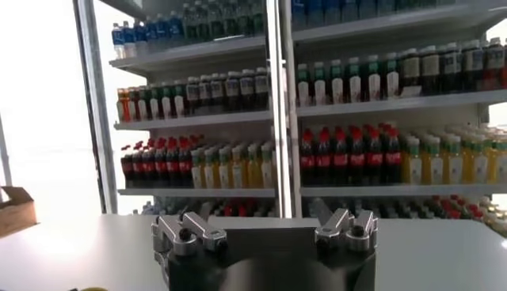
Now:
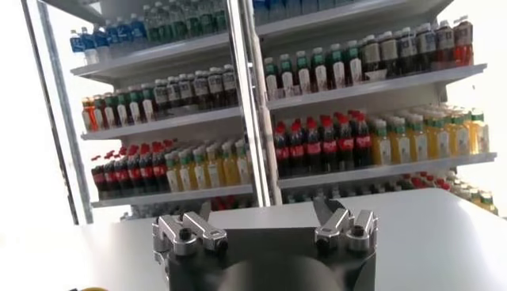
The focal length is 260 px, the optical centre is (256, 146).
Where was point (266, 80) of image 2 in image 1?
[297, 86]
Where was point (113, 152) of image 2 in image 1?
[142, 143]
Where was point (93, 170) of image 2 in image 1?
[122, 159]
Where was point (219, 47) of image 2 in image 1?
[253, 50]
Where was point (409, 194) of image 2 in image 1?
[442, 224]
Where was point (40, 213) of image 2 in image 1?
[69, 192]
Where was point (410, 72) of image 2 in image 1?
[451, 90]
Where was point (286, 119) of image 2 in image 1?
[314, 127]
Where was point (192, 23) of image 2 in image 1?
[228, 24]
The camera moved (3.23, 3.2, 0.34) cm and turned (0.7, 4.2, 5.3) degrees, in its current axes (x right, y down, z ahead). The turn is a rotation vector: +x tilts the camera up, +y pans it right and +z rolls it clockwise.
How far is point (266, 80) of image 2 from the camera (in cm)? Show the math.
In image 1: (297, 86)
Lens distortion: small
With the camera's turn undone = (297, 86) rotated by (-0.7, -4.2, -5.3) degrees = (272, 87)
Parallax in y = 87 - 80 = 7 px, too small to triangulate
Depth by eye ≈ 117.0 cm
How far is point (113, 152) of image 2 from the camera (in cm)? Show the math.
In image 1: (142, 143)
Lens distortion: small
With the camera's turn undone = (142, 143) rotated by (-0.7, -4.2, -5.3) degrees = (119, 158)
Parallax in x = 119 - 113 = 6 px, too small to triangulate
Depth by eye ≈ 144.5 cm
